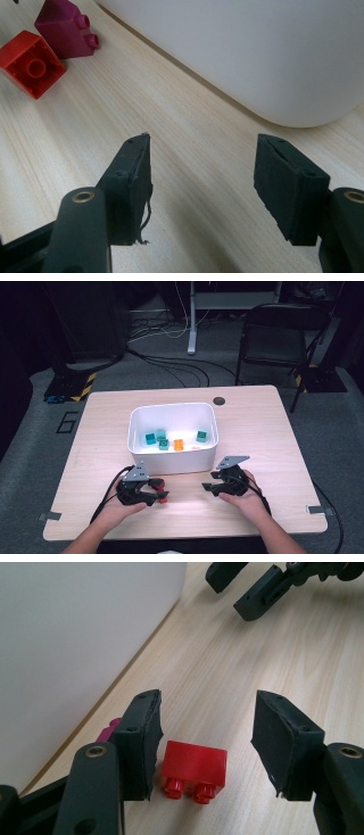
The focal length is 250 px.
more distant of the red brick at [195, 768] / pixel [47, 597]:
red brick at [195, 768]
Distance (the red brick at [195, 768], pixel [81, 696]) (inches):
3.0
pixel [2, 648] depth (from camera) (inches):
3.3
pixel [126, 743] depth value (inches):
3.0
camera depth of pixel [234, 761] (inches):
6.2
